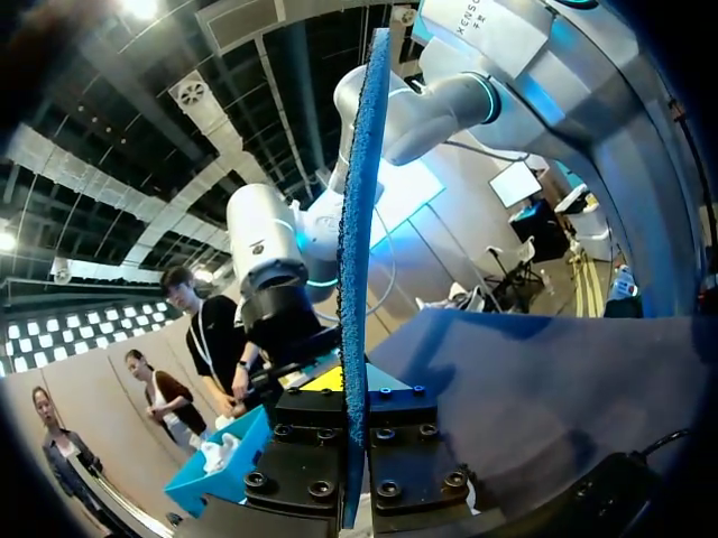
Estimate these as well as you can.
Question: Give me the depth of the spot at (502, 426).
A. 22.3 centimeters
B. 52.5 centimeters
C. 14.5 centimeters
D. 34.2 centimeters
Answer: A.

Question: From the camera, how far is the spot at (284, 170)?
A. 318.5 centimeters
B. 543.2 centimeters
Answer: B.

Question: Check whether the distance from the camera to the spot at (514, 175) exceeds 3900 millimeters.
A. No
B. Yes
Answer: A.

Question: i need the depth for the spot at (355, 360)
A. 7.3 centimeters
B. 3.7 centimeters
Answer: A.

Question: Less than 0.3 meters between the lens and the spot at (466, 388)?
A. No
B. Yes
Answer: A.

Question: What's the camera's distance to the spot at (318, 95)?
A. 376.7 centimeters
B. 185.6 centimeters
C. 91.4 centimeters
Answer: A.

